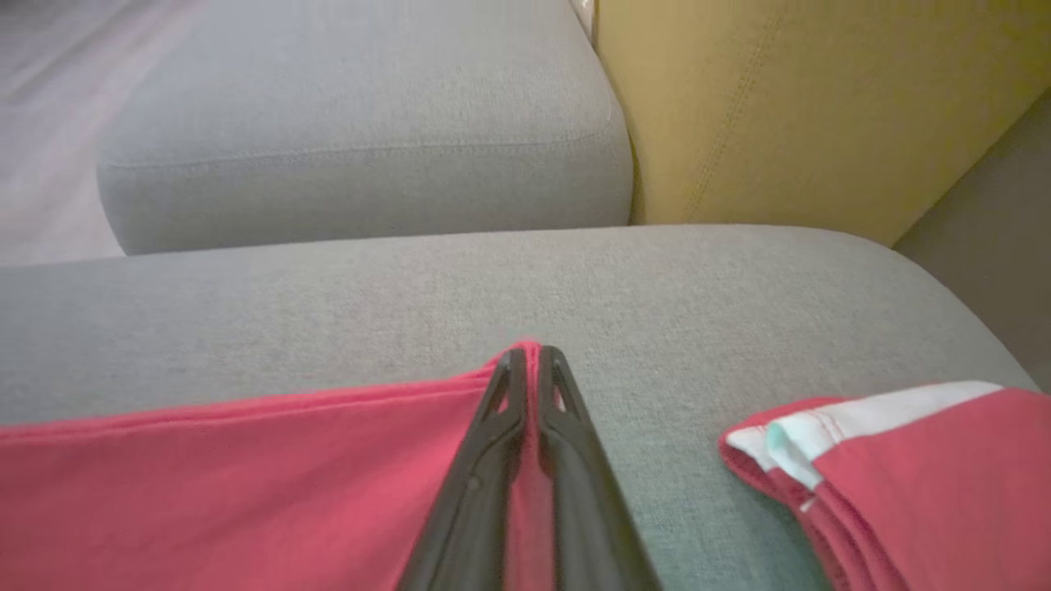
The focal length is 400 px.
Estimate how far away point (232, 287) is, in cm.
22.4
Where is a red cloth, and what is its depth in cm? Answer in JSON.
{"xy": [906, 470], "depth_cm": 11.2}
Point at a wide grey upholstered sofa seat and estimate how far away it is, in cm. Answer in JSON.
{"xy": [341, 117], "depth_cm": 37.0}
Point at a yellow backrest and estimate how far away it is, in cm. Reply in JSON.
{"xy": [815, 109], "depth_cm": 30.7}
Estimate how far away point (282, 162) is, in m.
0.36
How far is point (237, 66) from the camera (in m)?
0.40
